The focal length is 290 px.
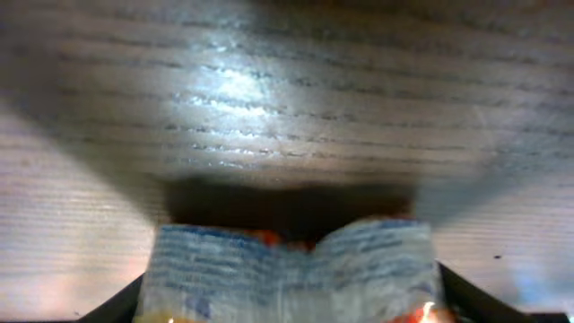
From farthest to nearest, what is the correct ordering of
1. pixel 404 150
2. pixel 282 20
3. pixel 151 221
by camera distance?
pixel 151 221 → pixel 404 150 → pixel 282 20

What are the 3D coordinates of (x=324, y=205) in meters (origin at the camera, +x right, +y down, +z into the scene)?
(0.010, 0.012, 0.074)

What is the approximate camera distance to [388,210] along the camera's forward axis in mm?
77

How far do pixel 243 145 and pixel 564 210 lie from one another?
0.09m

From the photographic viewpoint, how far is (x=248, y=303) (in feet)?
0.21

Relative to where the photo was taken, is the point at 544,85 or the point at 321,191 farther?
the point at 321,191

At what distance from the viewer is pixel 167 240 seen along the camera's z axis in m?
0.07

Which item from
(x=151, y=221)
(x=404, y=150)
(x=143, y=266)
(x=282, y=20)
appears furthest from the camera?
(x=143, y=266)

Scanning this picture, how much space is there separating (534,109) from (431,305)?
0.142ft

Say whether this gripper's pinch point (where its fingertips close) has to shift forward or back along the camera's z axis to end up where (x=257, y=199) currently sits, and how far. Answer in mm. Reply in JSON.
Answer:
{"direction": "back", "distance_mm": 24}

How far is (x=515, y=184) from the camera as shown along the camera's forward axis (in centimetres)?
6.6

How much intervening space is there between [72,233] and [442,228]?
11.1 cm

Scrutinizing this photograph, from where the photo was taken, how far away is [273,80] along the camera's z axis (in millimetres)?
42

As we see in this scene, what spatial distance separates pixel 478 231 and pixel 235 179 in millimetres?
78

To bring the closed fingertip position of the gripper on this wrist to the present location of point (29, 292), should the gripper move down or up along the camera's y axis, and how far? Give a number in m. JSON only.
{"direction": "down", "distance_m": 0.031}

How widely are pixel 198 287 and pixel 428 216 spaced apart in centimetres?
6.2

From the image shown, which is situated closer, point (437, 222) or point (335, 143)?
point (335, 143)

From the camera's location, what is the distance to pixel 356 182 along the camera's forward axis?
6.6cm

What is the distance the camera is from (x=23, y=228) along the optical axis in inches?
3.17

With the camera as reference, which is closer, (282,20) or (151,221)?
(282,20)

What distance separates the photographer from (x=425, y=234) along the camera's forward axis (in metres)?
0.07

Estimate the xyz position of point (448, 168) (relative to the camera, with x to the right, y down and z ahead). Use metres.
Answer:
(0.034, 0.002, 0.060)

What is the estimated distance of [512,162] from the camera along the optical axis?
5.9 centimetres

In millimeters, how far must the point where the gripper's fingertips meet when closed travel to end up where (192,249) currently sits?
39

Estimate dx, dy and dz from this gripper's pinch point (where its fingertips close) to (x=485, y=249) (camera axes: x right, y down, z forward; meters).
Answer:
(0.074, -0.002, 0.012)

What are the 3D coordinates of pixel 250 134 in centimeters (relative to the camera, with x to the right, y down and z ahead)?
(-0.6, -0.5, 5.1)

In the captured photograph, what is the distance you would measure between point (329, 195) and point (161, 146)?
39mm
